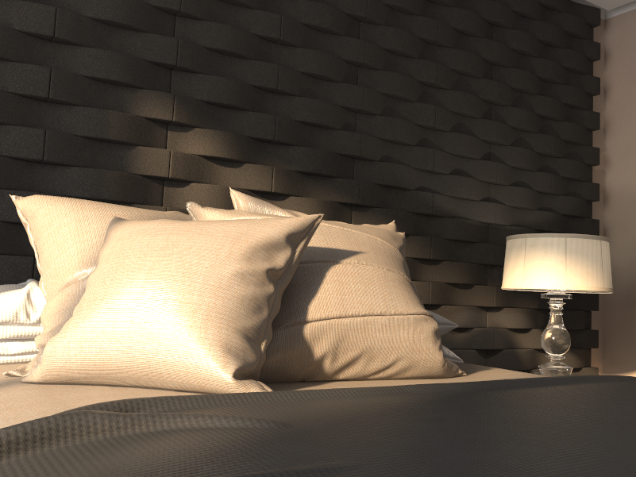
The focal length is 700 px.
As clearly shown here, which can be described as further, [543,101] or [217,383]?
[543,101]

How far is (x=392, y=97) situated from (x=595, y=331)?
1719 mm

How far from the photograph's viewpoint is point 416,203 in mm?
3045

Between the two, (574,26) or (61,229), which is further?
(574,26)

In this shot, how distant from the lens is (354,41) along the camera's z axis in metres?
2.90

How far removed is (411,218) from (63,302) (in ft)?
5.68

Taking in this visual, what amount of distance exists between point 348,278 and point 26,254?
116cm

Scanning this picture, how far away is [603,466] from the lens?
790 millimetres

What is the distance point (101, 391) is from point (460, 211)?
2209mm

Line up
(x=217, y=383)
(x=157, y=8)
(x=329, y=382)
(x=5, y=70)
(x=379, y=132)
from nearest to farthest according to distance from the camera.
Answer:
(x=217, y=383)
(x=329, y=382)
(x=5, y=70)
(x=157, y=8)
(x=379, y=132)

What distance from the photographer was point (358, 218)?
291cm

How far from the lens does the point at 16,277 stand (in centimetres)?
220

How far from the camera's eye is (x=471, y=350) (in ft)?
10.4

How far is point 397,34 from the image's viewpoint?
302 cm

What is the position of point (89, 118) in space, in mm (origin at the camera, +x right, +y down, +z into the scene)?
(-740, -391, 2333)

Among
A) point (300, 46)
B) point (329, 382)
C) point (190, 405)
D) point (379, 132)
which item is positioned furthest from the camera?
point (379, 132)

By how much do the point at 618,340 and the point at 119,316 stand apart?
3141 millimetres

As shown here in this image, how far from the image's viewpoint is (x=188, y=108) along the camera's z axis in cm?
251

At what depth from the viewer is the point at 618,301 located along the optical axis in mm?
3737

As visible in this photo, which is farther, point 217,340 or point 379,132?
point 379,132

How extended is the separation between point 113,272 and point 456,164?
83.0 inches

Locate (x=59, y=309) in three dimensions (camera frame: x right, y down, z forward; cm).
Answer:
(-58, 16, 162)

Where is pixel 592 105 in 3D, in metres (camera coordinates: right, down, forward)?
(1.54, -0.74, 3.79)
